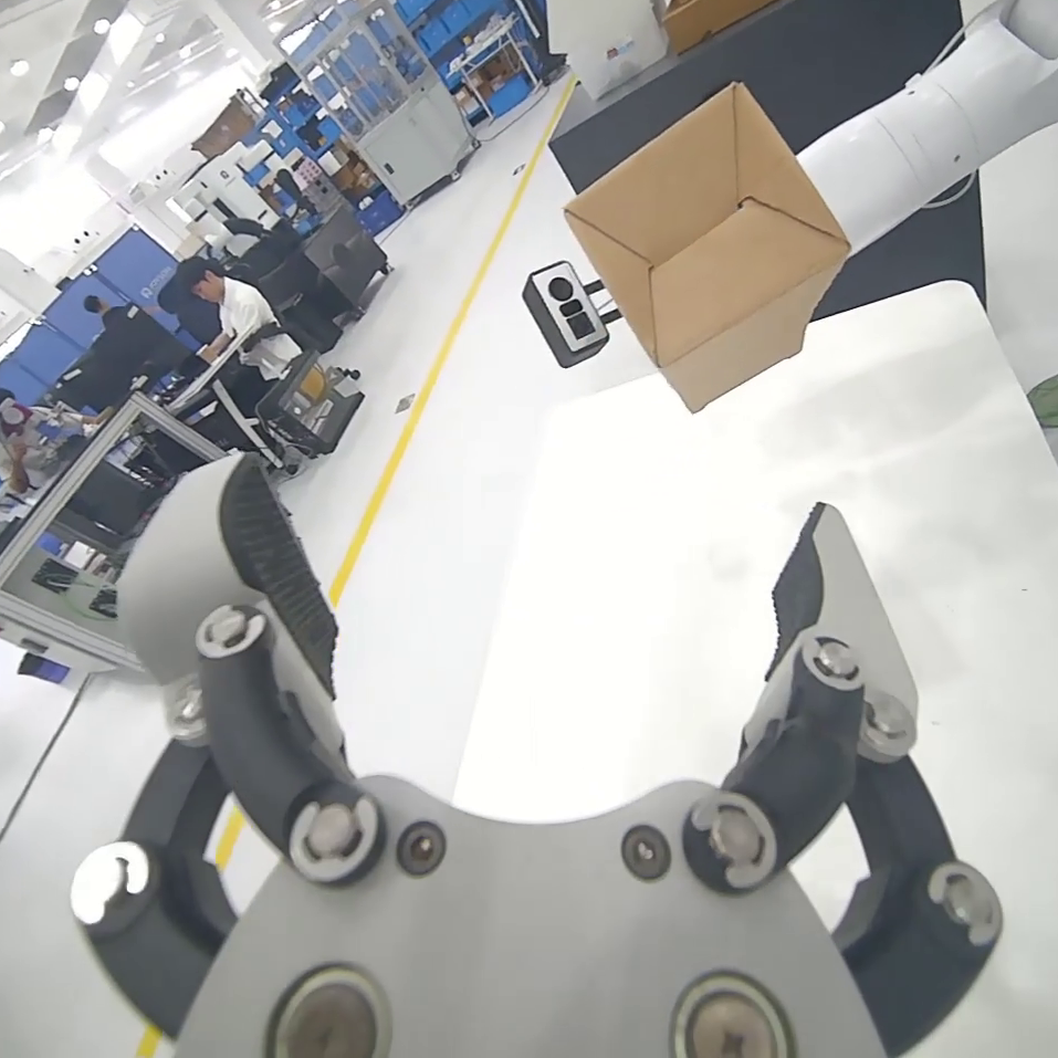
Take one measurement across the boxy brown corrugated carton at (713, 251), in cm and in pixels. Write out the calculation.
True size: about 8.4 cm
Edges: (622, 312), (812, 186)
Size in the image = sqrt((812 - 622)^2 + (312 - 186)^2) = 228 px
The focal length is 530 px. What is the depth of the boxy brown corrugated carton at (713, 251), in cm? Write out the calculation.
Depth = focal length * true size / size in the image = 530 * 8.4 / 228 = 19.5 cm
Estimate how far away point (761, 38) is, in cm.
88.0
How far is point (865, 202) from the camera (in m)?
0.37
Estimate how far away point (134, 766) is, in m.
2.25
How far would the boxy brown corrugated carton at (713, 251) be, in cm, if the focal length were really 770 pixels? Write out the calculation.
Depth = focal length * true size / size in the image = 770 * 8.4 / 228 = 28.4 cm
